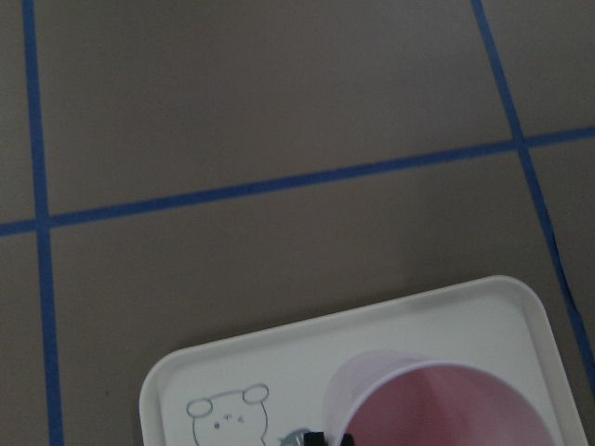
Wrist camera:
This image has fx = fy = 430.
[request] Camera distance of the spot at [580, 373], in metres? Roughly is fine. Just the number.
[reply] 0.33
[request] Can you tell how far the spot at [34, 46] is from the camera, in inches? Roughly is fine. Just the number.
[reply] 15
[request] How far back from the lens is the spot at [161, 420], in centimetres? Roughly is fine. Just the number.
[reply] 31
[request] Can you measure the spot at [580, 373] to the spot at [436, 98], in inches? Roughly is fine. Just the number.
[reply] 10
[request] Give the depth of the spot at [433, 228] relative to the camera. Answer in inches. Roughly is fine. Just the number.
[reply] 14
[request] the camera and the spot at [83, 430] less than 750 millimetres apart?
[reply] Yes
